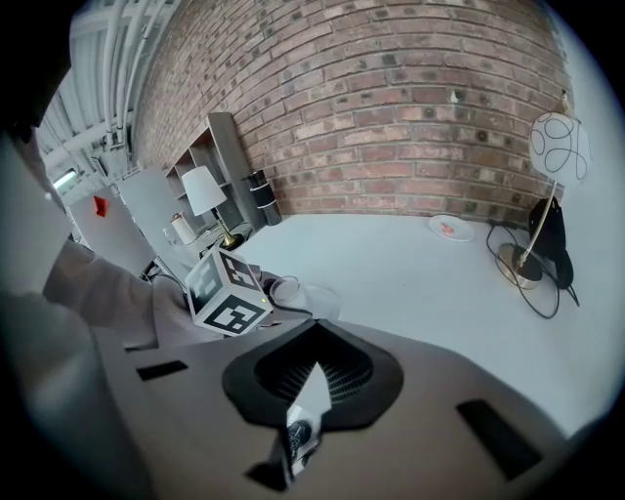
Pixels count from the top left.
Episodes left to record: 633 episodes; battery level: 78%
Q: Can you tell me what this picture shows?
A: A fisheye view shows a gripper device in front of a white table by a brick wall, with a cube bearing black-and-white markers, lamps and a small round white item on the tabletop.
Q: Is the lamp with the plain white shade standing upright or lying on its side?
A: It is standing upright.
Q: Order the surface at [277, 316] and the point @ [317, 300] by distance to the camera: which is closest?
A: surface at [277, 316]
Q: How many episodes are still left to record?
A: There are 633 episodes left to record.
